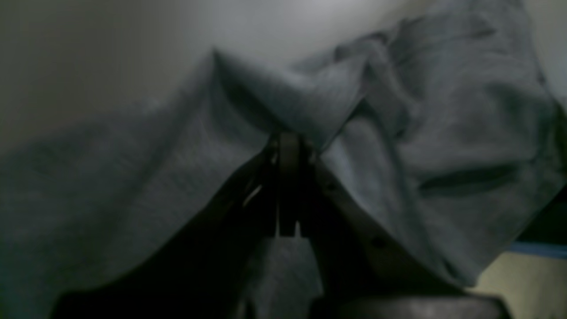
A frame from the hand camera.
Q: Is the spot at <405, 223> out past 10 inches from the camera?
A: no
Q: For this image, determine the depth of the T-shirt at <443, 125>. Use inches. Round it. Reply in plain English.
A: From the viewpoint of this photo, the T-shirt at <443, 125> is 7 inches away.
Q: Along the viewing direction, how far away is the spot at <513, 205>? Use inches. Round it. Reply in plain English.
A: Along the camera's viewing axis, the spot at <513, 205> is 8 inches out.
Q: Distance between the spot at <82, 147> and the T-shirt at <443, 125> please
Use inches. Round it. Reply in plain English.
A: The vector from the spot at <82, 147> to the T-shirt at <443, 125> has a length of 9 inches.
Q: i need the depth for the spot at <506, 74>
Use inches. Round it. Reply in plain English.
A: In camera coordinates, the spot at <506, 74> has a depth of 8 inches.
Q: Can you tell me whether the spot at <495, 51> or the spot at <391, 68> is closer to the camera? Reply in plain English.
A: Between the spot at <495, 51> and the spot at <391, 68>, the one that comes first in depth is the spot at <391, 68>.
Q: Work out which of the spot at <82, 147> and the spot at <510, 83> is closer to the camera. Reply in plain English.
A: Of the spot at <82, 147> and the spot at <510, 83>, the camera is closer to the spot at <82, 147>.
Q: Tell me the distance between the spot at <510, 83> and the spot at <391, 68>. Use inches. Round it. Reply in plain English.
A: Measured in 3D, the distance from the spot at <510, 83> to the spot at <391, 68> is 4 inches.
